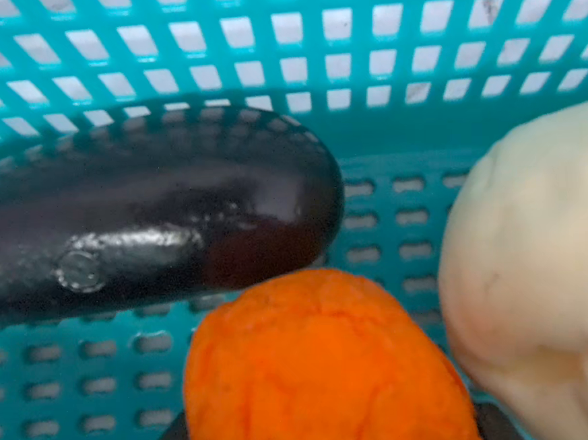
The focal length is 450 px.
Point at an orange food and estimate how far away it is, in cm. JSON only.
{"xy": [290, 391], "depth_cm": 7.2}
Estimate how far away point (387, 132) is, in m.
0.13
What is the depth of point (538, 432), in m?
0.09
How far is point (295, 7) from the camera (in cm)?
9.0
